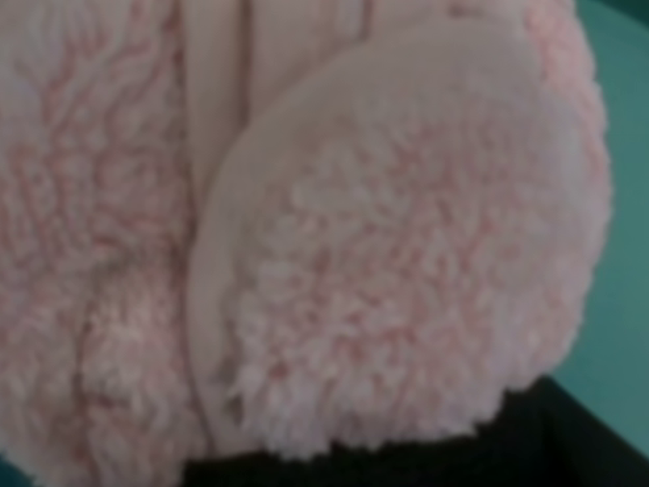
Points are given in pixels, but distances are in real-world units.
distance the spot at 624,361 to the spot at 627,170: 4.0 centimetres
distance the spot at 622,42 to the spot at 602,391: 7.5 centimetres
lens-to-spot at 639,242 distance: 16.9 centimetres
depth of the spot at 602,391: 16.6 centimetres
estimated depth of the spot at 622,42: 17.4 centimetres
the spot at 624,361 depth (from camera): 16.6 centimetres
